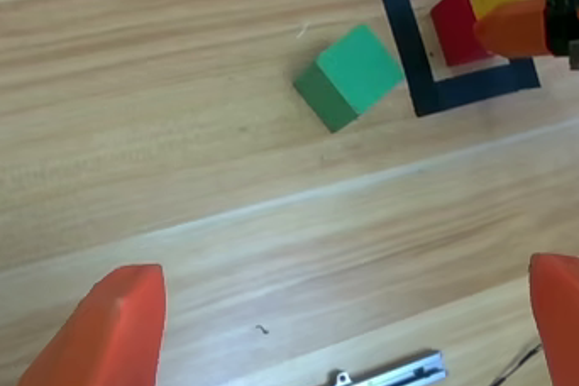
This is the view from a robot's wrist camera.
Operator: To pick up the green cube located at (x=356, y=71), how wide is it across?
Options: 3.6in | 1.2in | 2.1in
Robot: 2.1in
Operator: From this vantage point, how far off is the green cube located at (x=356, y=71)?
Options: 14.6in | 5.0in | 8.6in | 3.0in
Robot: 14.6in
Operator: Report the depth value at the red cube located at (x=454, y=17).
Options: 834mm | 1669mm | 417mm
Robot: 417mm
